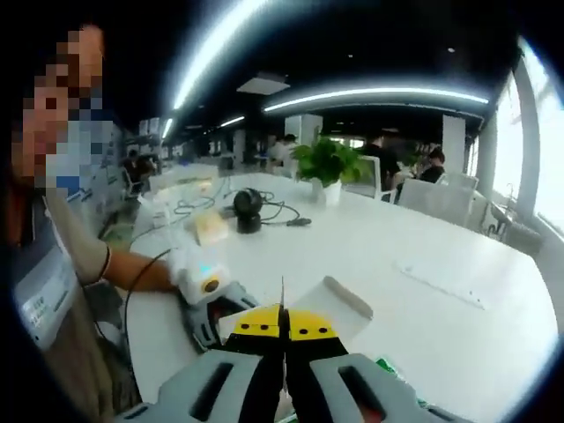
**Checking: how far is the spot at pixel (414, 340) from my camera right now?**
It's about 21.1 cm away.

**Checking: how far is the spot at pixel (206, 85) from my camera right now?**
It's about 279.3 cm away.

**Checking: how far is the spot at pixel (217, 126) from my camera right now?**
It's about 444.1 cm away.

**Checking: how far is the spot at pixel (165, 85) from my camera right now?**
It's about 230.3 cm away.

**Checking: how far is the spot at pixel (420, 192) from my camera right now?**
It's about 88.8 cm away.

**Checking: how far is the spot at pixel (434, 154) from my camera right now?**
It's about 191.5 cm away.

